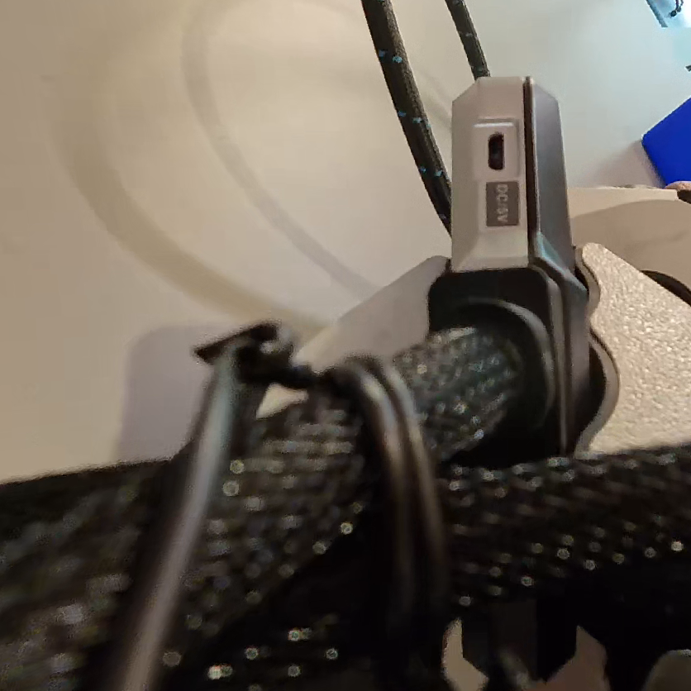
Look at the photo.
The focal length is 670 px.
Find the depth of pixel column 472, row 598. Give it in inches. 2.4 inches
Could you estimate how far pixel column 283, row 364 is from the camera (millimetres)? 90 millimetres
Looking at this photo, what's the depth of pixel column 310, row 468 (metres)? 0.062 metres
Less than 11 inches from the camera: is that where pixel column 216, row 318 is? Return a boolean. true
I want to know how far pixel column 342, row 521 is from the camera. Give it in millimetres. 60 millimetres
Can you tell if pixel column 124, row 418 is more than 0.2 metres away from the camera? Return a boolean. false
